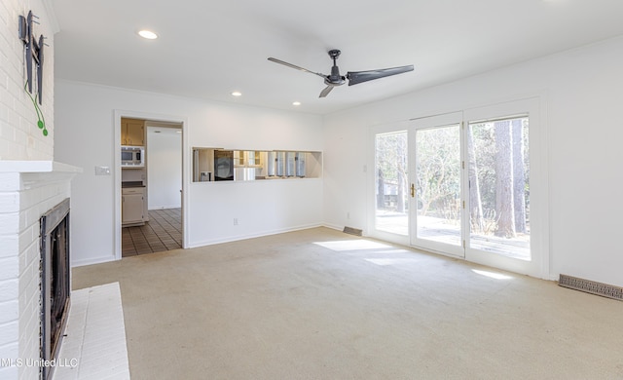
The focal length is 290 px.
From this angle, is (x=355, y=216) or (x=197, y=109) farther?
(x=355, y=216)

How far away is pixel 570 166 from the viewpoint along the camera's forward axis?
3205 millimetres

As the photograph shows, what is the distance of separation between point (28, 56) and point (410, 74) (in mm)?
3694

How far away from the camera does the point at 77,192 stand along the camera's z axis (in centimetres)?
405

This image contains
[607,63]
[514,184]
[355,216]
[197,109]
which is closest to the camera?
[607,63]

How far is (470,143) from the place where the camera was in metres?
4.03

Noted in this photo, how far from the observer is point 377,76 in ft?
9.66

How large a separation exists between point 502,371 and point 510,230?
7.77 ft

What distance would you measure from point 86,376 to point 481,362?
241cm

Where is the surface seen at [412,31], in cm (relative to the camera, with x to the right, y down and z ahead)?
(93, -146, 272)

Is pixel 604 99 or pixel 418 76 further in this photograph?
pixel 418 76

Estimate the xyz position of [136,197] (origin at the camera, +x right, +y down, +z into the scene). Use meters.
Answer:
(-4.06, 0.17, 6.85)

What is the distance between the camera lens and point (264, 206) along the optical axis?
586 cm

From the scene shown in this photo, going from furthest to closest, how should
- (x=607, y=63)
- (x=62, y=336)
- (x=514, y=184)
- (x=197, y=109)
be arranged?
(x=197, y=109) → (x=514, y=184) → (x=607, y=63) → (x=62, y=336)

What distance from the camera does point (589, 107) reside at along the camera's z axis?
3074 mm

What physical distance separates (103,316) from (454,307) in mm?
3022

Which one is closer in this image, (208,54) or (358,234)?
(208,54)

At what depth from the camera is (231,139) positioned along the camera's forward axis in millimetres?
5363

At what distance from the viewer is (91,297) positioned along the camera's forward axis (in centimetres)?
272

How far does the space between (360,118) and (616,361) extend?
4618 mm

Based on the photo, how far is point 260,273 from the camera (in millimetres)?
3668

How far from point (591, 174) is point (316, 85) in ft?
11.1

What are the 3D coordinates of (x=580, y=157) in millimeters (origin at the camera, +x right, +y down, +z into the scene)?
(2870, -348, 3141)
